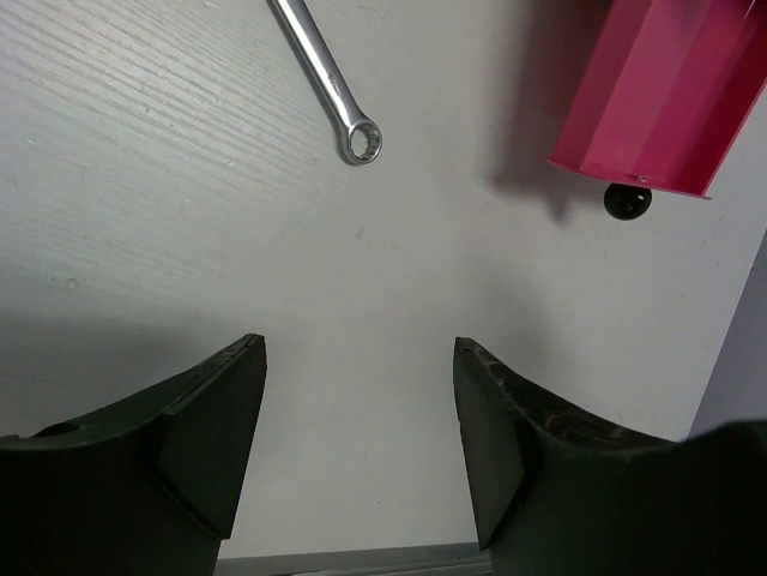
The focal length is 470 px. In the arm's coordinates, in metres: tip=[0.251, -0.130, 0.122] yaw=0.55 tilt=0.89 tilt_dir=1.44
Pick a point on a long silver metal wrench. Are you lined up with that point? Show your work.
Long silver metal wrench: at (296, 18)
Where the gripper would land if lowered vertically: (230, 285)
Gap right in the image: about 0.036 m
Gap up in the image: about 0.124 m
Image right, in the arm's axes = (cos(yaw), sin(yaw)) = (cos(0.55), sin(0.55)) = (0.853, 0.523)
Image up, in the arm's axes = (-sin(yaw), cos(yaw)) = (-0.523, 0.853)
Move = gap right * image right + gap up * image up = 0.036 * (0.853, 0.523) + 0.124 * (-0.523, 0.853) = (-0.034, 0.125) m
Target = tip + move = (0.251, -0.130) + (-0.034, 0.125) = (0.217, -0.005) m
Distance to move = sqrt((-0.034)^2 + 0.125^2) = 0.130 m
Lined up (within 0.02 m)? 0.130 >= 0.02, so no
